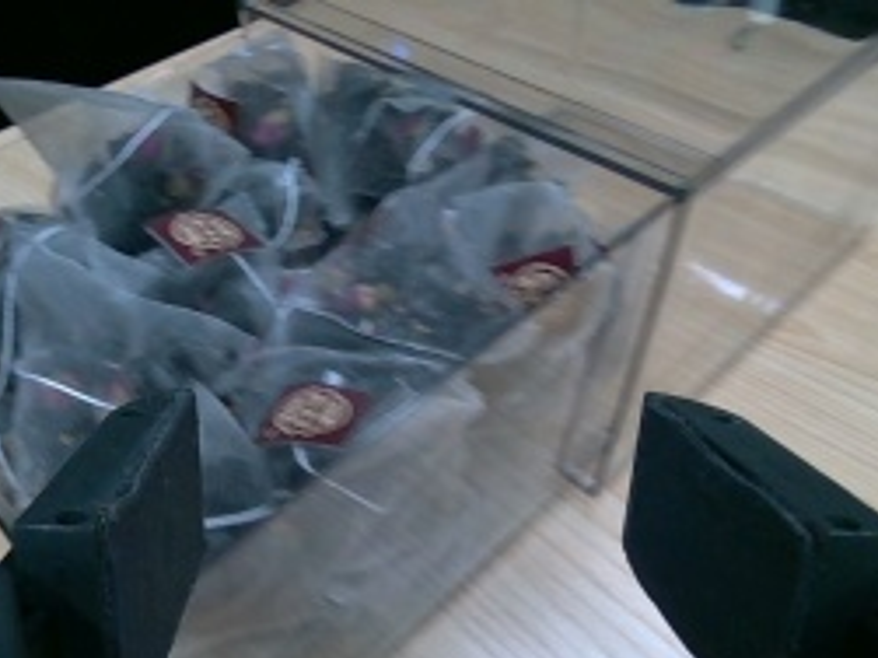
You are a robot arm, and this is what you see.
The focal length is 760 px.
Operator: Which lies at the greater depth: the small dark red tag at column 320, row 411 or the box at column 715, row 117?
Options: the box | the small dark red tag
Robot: the box
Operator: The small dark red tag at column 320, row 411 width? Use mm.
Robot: 18 millimetres
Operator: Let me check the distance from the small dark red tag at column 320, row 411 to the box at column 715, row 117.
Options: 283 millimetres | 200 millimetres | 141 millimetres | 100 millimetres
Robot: 283 millimetres
